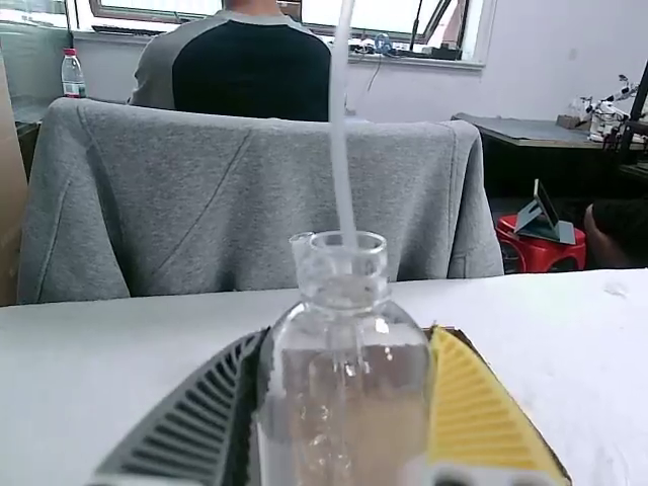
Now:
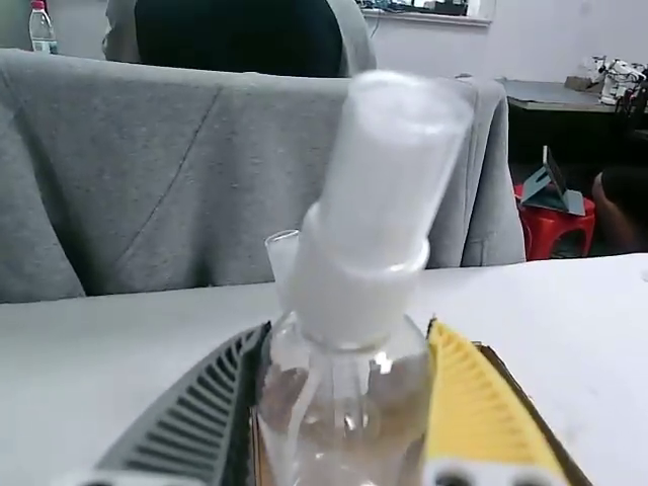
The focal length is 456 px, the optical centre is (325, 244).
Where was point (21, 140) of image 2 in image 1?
[92, 169]
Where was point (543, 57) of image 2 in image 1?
[535, 97]
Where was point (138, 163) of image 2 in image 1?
[182, 188]
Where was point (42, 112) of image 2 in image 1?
[110, 148]
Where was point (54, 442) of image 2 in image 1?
[118, 403]
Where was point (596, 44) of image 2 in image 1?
[586, 84]
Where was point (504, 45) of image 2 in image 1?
[498, 86]
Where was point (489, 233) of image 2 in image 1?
[470, 250]
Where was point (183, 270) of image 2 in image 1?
[213, 277]
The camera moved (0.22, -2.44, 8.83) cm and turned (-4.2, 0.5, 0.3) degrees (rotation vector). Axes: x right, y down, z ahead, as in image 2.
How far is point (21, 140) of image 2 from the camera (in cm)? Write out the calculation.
Match in image 1: (92, 169)
Lens distortion: small
Corrected for the turn = (92, 169) rotated by (4.2, -0.5, -0.3) degrees = (83, 135)
Parallax in x = 83 - 21 = 62 px
Pixels from centre = 83 - 325 = -242 px
Depth = (focal length × move right - pixels from centre × move ahead) / parallax = (456 × 0.22 - (-242) × 8.83) / 62 = (100.32 - (-2136.86)) / 62 = 2237.18 / 62 = 36.1 cm
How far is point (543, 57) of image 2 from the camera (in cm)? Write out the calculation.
Match in image 1: (535, 97)
Lens distortion: small
Corrected for the turn = (535, 97) rotated by (4.2, -0.5, -0.3) degrees = (535, 59)
Parallax in x = 535 - 543 = -8 px, too small to triangulate
Estimated depth ≈ 218.0 cm
